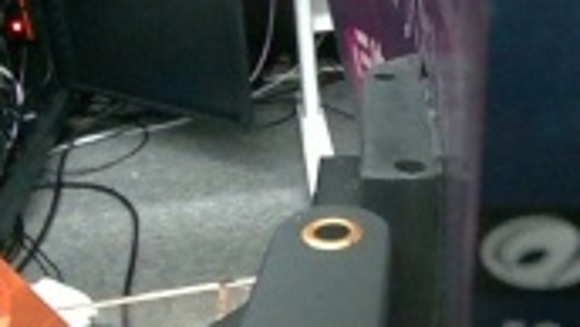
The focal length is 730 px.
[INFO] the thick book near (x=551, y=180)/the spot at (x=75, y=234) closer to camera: The thick book near (x=551, y=180)
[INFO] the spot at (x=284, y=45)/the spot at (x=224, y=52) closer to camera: The spot at (x=224, y=52)
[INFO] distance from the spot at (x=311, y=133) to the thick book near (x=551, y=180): 170 cm
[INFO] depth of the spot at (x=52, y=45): 185 cm
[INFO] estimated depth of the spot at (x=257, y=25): 191 cm
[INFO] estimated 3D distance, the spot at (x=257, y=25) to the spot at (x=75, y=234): 69 cm
